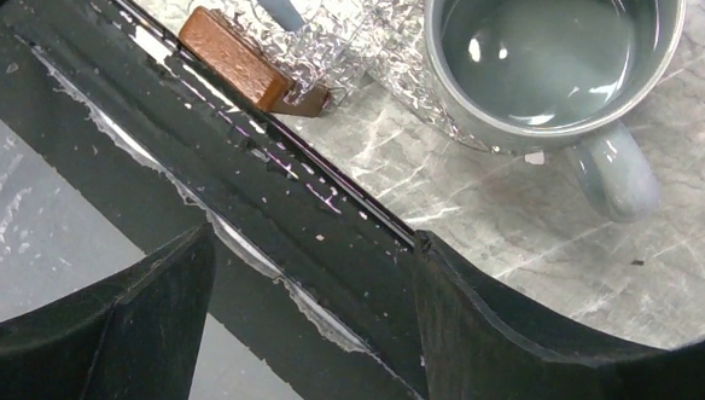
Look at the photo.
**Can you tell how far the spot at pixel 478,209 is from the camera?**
Depth: 29.1 cm.

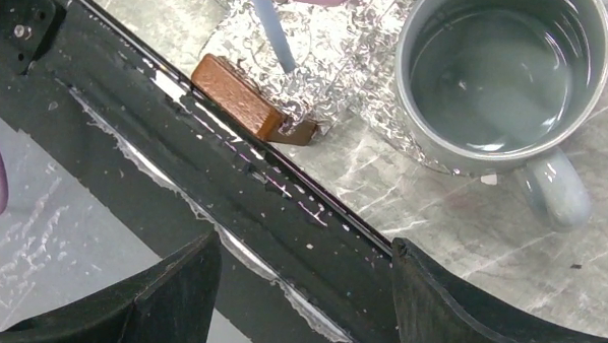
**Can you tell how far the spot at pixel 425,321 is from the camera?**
Depth: 9.5 cm.

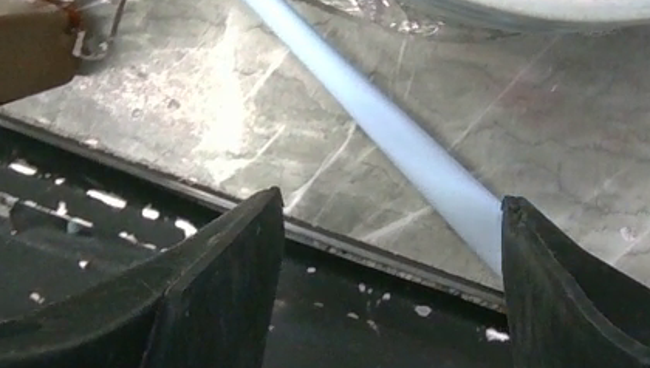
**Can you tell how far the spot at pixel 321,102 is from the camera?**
Depth: 16.1 cm.

